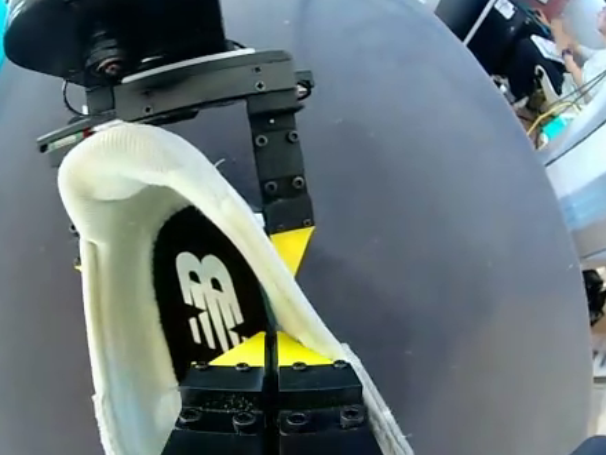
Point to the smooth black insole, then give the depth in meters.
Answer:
[200,297], 0.126 meters

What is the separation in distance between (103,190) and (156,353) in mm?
78

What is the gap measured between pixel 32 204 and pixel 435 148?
1.124 feet

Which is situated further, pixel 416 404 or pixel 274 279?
pixel 416 404

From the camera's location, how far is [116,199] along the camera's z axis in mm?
81

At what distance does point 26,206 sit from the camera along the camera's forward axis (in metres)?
0.16

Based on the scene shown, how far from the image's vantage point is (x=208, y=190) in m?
0.08

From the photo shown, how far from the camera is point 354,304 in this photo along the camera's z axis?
17.8 cm

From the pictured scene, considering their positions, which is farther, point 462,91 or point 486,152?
point 462,91

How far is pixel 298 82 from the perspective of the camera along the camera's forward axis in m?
0.11

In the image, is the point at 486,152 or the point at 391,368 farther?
the point at 486,152

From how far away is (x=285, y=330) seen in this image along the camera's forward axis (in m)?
0.11

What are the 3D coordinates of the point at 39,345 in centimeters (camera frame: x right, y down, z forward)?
(-18.6, 8.8, 13.1)

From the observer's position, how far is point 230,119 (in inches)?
8.06

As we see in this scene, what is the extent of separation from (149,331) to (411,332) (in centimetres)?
15.7

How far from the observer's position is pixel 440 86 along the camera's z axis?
10.00 inches

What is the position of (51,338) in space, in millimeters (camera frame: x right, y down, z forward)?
(-173, 80, 136)

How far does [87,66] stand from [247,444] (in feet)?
0.41
